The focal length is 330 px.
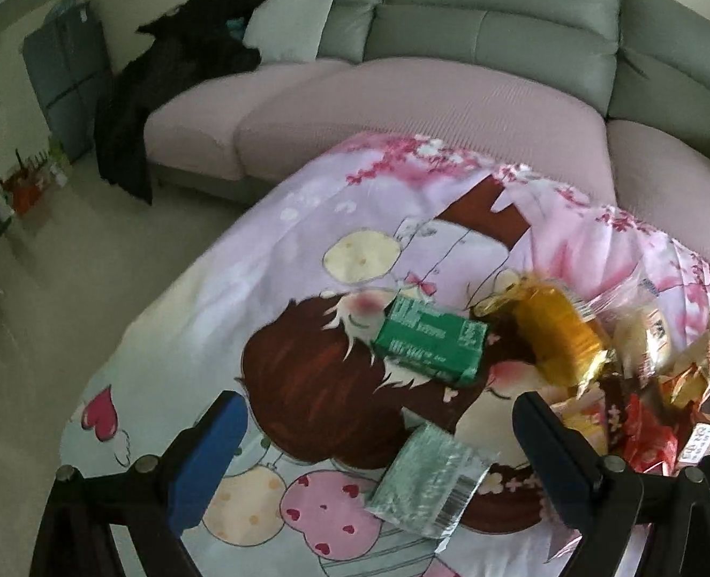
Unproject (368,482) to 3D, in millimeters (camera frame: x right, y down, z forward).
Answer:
(6, 118, 176)

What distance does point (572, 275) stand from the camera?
250mm

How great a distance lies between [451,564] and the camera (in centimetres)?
13.7

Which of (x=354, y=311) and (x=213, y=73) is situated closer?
(x=354, y=311)

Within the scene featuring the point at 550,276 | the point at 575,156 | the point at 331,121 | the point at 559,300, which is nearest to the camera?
the point at 559,300

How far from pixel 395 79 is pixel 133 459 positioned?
2.633ft

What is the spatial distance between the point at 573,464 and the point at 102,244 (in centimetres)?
160.7

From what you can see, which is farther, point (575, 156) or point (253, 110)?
point (253, 110)

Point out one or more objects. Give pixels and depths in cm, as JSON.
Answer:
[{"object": "grey sofa", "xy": [492, 36], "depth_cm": 65.7}, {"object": "cartoon-printed pink cloth", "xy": [283, 266], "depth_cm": 28.7}]

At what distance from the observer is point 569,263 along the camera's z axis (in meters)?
0.26

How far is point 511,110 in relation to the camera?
50.9 centimetres

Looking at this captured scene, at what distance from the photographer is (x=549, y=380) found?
0.20 m

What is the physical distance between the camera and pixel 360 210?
0.32 metres

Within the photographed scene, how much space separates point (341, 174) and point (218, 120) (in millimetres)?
570

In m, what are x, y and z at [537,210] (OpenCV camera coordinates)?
(0.192, -0.085, 0.303)

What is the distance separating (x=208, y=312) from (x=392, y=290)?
0.16m

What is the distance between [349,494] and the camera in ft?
0.56

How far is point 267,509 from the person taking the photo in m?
0.17
